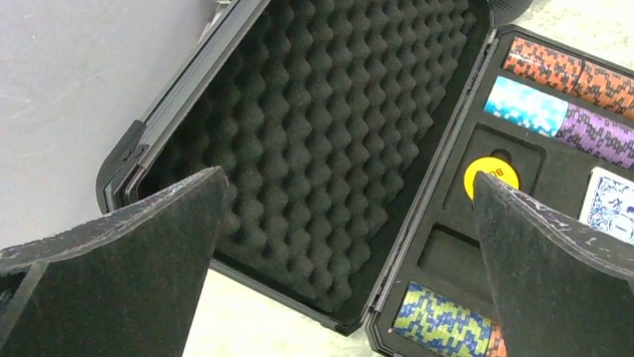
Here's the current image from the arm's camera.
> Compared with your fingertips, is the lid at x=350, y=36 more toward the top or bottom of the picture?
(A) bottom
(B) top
B
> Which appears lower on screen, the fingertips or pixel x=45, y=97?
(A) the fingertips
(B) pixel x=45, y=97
A
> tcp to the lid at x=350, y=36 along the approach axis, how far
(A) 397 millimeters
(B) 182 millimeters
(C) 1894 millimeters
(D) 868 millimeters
B
